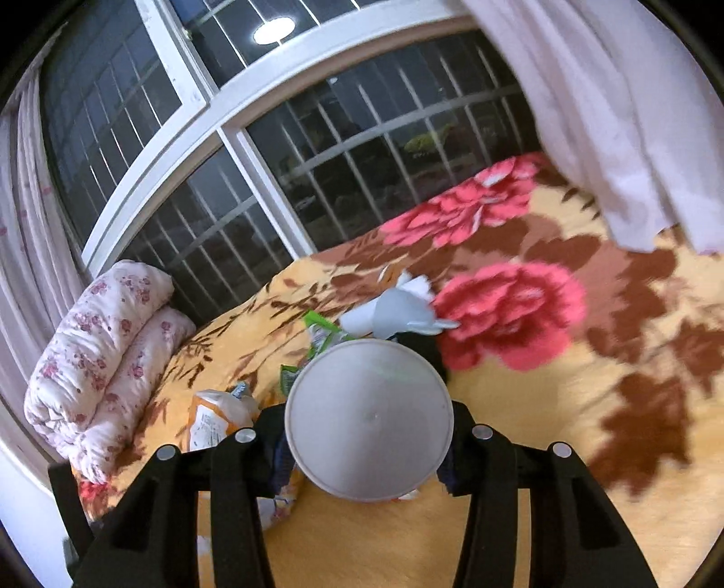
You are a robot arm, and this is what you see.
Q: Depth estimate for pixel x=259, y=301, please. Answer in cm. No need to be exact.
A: 63 centimetres
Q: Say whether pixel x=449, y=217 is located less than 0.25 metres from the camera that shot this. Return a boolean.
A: false
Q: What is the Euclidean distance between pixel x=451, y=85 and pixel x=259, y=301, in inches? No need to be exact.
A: 28 inches
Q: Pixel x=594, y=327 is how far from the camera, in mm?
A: 196 millimetres
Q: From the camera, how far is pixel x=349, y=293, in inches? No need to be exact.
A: 18 inches
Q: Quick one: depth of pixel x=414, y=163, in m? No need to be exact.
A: 0.62 metres
